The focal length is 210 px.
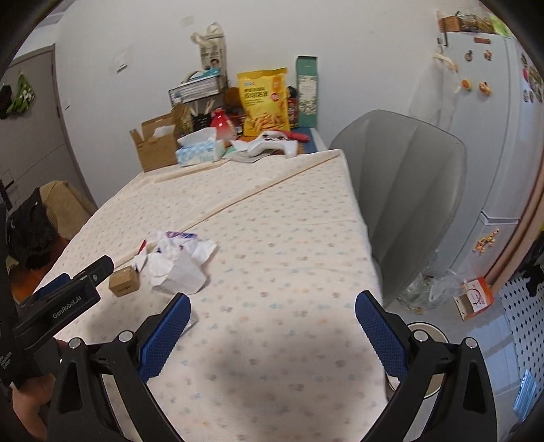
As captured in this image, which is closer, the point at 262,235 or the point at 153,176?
the point at 262,235

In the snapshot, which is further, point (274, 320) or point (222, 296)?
point (222, 296)

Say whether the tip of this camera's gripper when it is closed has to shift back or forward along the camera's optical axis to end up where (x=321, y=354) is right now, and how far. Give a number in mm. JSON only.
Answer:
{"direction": "forward", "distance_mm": 60}

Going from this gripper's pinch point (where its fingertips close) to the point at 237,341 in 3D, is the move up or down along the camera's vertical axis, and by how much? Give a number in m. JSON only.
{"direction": "down", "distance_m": 0.084}

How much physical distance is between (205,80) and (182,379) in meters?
1.008

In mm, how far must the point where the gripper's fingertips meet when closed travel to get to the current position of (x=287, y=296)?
128

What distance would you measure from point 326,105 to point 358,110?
0.168m

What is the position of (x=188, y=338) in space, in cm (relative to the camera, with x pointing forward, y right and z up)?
(21.1, -9.9, -12.4)

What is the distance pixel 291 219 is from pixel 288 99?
67.2 cm

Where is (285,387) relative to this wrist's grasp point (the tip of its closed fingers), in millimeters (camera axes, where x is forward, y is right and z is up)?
(37, 12, -116)

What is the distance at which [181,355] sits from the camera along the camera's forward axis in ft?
0.637

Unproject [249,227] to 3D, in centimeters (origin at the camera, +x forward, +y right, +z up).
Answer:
(35.5, -3.8, 1.0)

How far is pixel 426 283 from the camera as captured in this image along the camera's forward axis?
80.9cm

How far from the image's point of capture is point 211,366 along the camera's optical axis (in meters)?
0.186

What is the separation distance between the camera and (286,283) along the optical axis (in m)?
0.264

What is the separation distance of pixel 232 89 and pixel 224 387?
3.533 feet

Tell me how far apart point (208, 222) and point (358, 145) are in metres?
0.535

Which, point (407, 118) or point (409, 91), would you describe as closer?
point (407, 118)

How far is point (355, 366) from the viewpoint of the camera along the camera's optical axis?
6.80 inches

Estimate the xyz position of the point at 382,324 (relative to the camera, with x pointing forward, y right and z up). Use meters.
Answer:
(0.077, 0.049, -0.041)

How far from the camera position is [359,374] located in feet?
0.545

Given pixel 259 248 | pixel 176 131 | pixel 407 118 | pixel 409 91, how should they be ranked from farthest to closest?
1. pixel 409 91
2. pixel 176 131
3. pixel 407 118
4. pixel 259 248

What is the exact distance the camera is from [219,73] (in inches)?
27.88

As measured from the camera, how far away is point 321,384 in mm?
164

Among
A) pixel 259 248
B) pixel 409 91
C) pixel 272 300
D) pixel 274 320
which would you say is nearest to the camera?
pixel 274 320

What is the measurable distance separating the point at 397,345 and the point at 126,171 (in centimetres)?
159.5

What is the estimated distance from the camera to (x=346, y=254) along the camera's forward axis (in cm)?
29.3
